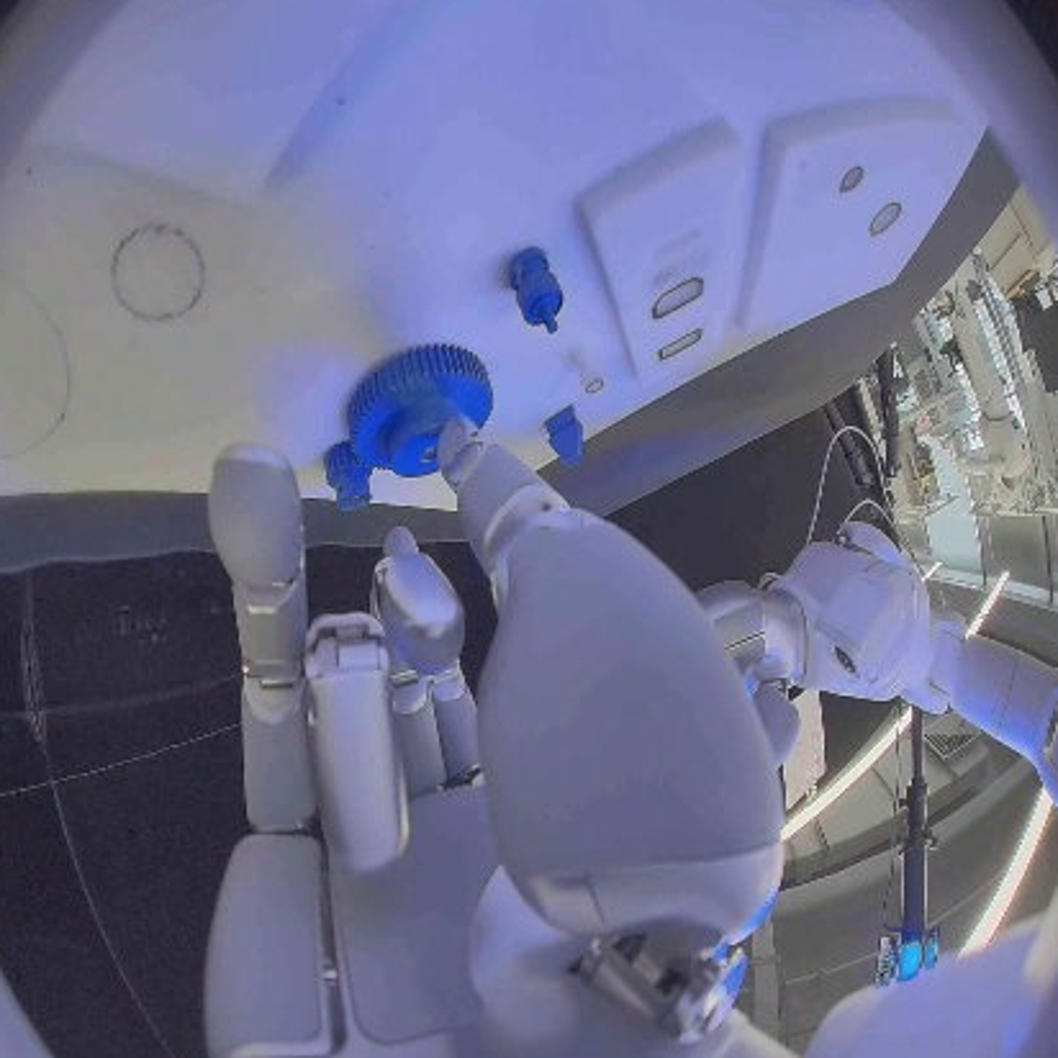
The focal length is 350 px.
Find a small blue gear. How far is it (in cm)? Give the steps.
Location: (396, 417)
Edges: (362, 459), (472, 355)
Size in pixels = √((472 - 362)² + (459 - 355)²) = 151 px
Actual size ≈ 5.6 cm
Distance from the camera = focal length × actual size / size in pixels = 350 × 5.6 / 151 = 13.0 cm
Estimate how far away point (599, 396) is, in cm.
19.5
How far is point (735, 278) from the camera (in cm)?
11.3
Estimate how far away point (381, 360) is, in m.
0.108
